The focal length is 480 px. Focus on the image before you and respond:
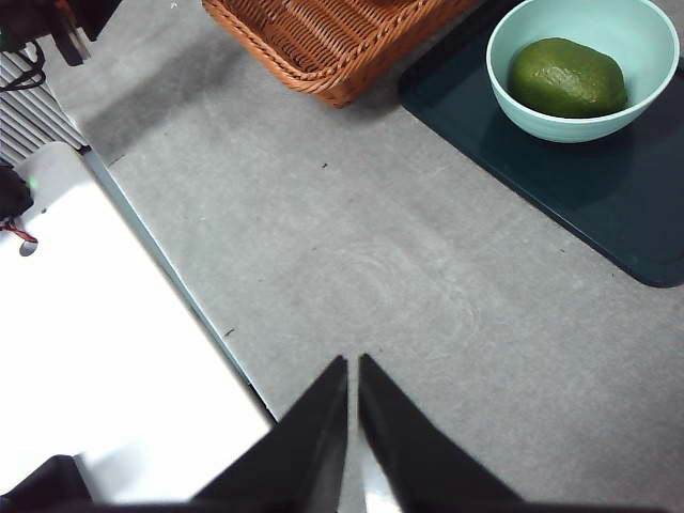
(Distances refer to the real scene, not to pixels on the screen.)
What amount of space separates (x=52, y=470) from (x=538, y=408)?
0.33 m

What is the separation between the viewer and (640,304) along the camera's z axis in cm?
30.9

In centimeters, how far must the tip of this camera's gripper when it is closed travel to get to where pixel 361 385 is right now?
2.0

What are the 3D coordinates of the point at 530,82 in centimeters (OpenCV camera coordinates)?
(12.6, -12.1, 33.8)

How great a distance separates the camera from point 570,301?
0.32 metres

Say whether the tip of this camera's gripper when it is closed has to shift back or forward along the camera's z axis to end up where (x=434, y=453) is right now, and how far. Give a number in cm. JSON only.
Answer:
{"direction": "back", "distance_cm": 4.6}

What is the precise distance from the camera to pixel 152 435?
0.35 m

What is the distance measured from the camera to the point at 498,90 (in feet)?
1.08

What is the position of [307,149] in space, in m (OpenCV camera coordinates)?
(-0.038, -0.092, 0.419)

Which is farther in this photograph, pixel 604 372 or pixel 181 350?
pixel 181 350

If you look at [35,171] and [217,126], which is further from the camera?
[35,171]

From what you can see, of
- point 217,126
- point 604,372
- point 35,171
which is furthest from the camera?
point 35,171

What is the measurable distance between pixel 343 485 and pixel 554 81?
300 mm

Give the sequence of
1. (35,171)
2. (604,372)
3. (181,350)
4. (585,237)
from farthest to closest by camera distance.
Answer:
1. (35,171)
2. (181,350)
3. (585,237)
4. (604,372)

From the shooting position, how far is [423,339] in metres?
0.33

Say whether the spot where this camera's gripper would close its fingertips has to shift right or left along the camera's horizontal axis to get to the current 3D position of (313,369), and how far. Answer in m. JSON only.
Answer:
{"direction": "left", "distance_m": 0.027}

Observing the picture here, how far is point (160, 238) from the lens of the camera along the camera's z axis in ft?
1.37

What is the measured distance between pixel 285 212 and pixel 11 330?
0.26 metres

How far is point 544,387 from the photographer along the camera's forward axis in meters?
0.30

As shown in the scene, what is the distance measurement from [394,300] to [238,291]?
0.12 metres

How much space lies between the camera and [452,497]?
66mm

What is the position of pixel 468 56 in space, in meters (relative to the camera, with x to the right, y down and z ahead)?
(0.101, -0.171, 0.415)

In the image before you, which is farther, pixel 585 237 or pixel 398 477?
pixel 585 237

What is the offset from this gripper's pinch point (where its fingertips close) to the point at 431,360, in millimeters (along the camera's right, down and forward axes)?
(53, 42, 202)

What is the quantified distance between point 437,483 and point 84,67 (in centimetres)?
60.2

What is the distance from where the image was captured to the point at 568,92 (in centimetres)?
32.4

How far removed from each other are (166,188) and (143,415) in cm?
19.7
